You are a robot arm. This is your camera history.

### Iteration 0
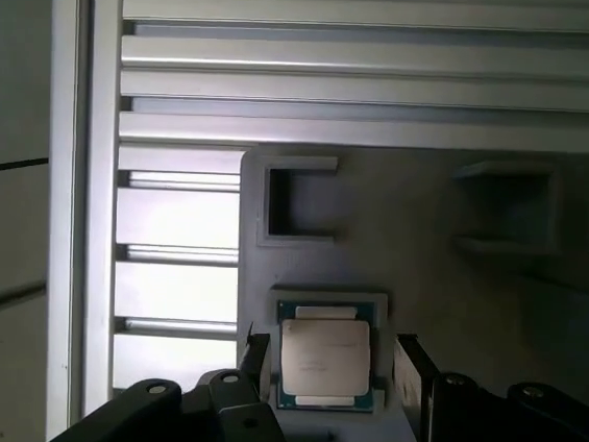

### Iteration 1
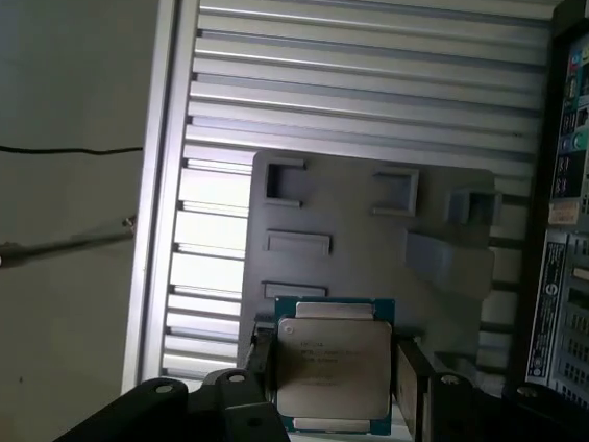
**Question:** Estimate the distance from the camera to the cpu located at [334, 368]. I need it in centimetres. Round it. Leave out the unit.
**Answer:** 15

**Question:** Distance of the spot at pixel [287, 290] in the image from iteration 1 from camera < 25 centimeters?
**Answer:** no

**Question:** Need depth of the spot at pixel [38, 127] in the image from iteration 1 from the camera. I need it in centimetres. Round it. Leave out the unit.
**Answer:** 126

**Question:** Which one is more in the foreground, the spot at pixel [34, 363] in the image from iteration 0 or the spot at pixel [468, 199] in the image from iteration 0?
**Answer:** spot at pixel [468, 199] in the image from iteration 0

